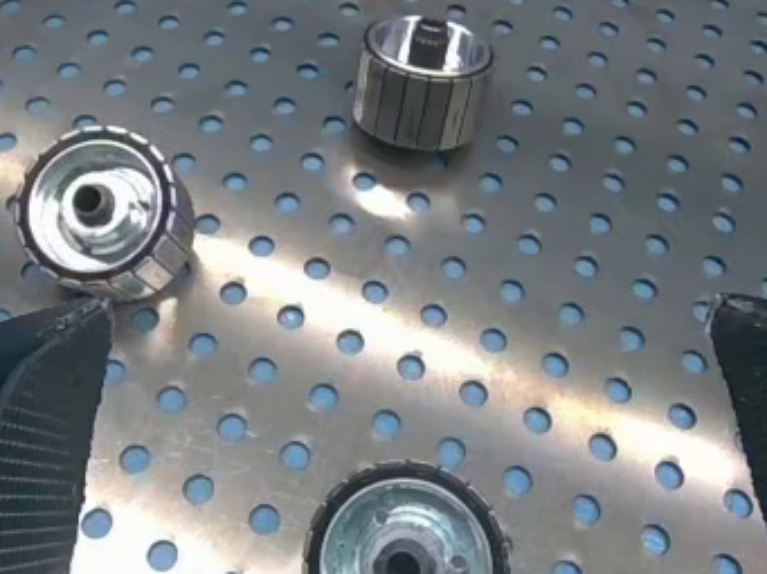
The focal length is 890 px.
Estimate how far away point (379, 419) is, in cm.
21.7
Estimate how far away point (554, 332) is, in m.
0.23
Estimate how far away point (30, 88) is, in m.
0.27
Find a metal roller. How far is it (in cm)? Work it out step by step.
Pixel: (423, 77)
Edge pixels: (410, 147), (435, 19)
Size in pixels = sqrt((435 - 410)^2 + (147 - 19)^2) = 130 px
Actual size ≈ 3.6 cm
Distance from the camera = focal length * actual size / size in pixels = 890 * 3.6 / 130 = 24.6 cm
